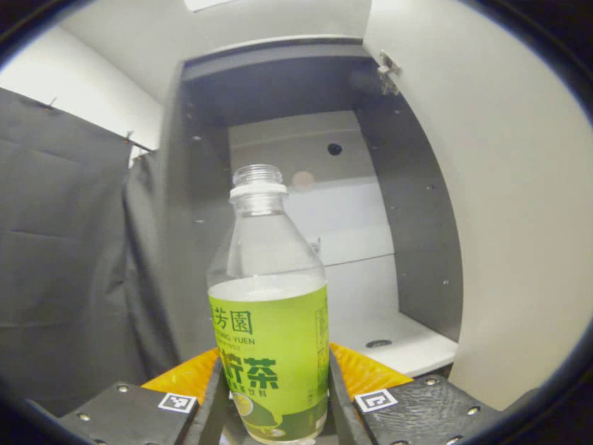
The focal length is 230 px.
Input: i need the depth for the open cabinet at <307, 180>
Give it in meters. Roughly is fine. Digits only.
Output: 0.57
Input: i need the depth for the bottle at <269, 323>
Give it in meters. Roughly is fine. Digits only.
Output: 0.08
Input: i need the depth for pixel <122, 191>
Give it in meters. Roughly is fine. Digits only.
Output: 1.01
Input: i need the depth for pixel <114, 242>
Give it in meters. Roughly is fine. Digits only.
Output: 0.86
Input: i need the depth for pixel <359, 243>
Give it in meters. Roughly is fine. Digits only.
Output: 0.54
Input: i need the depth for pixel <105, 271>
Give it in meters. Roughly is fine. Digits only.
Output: 0.75
